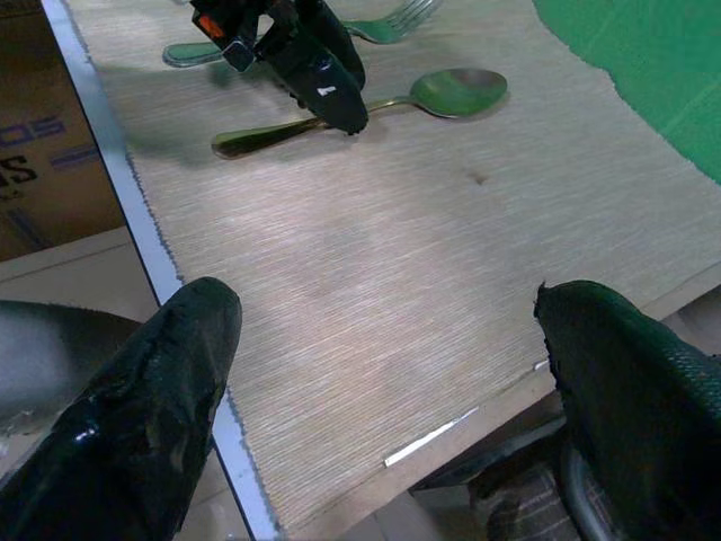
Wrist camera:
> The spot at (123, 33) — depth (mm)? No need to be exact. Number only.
295
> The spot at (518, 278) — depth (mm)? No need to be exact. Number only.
243
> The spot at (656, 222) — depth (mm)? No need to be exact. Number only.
277
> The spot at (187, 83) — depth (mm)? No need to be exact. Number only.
280
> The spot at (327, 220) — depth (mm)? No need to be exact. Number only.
244
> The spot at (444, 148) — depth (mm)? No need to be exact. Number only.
283
